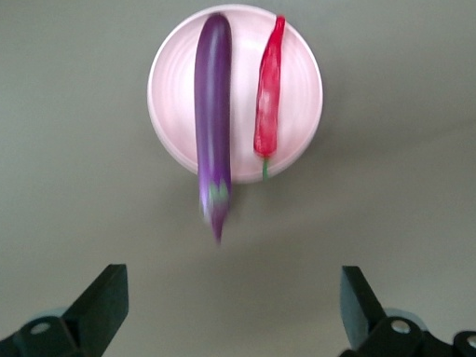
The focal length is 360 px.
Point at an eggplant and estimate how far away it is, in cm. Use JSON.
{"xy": [213, 105], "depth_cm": 38.6}
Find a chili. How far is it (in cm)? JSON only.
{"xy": [268, 96], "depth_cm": 39.2}
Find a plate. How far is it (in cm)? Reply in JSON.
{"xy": [171, 96], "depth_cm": 41.9}
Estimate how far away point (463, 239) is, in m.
0.46
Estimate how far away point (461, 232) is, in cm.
46.1
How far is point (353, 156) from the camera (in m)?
0.44
